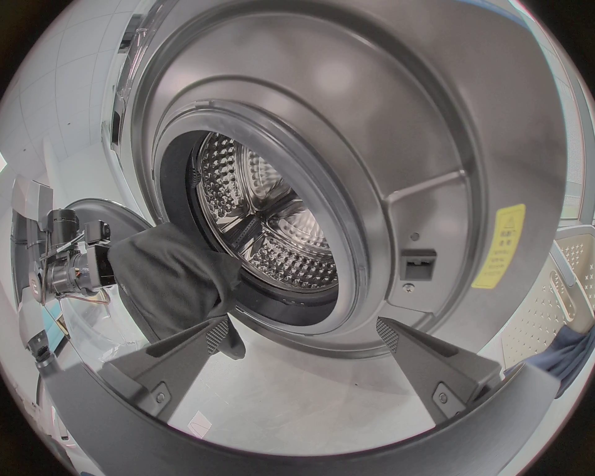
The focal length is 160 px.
**Question:** Distance of the surface at <342, 267> from the lens, in cm? Roughly is fine.
**Answer:** 11 cm.

**Question:** depth of the surface at <342, 354>
Answer in cm. Roughly is fine.
**Answer:** 21 cm.

**Question:** what depth is the surface at <341, 97> at
Answer in cm. Roughly is fine.
**Answer:** 6 cm.

**Question:** What's the depth to the surface at <325, 171>, in cm? Roughly is fine.
**Answer:** 8 cm.

**Question:** What is the distance between the surface at <308, 234> and the surface at <342, 267>, measured point to point, in cm? Roughly is fine.
**Answer:** 37 cm.

**Question:** I'd like to know the distance between the surface at <325, 171> and the surface at <162, 210>. Answer in cm. Roughly is fine.
**Answer:** 27 cm.

**Question:** Quick one: depth of the surface at <250, 144>, in cm? Roughly is fine.
**Answer:** 9 cm.

